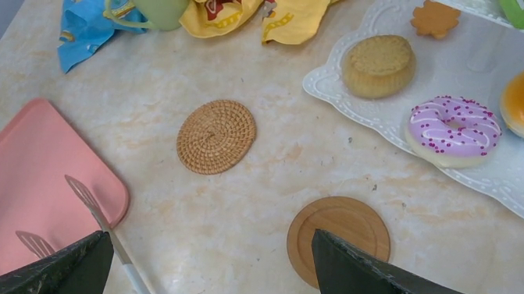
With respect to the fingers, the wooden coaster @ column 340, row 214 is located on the right.
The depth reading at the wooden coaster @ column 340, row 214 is 31.6cm.
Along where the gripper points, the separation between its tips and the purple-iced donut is 13.9cm.
